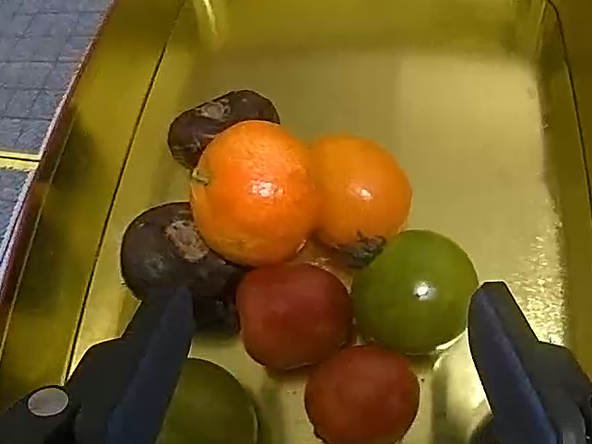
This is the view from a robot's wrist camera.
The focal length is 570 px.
(1) How far should the jaws open to grab the orange at pixel <255, 203>?
1: 20 millimeters
2: 34 millimeters
Solution: 2
(2) Work out how far the orange at pixel <255, 203> is from the camera's viewpoint.
1: 270 millimeters
2: 145 millimeters
Solution: 2
(3) How far from the camera would you say the red tomato at pixel <362, 394> is?
1: 136 millimeters
2: 265 millimeters
3: 1018 millimeters
4: 520 millimeters
Solution: 1
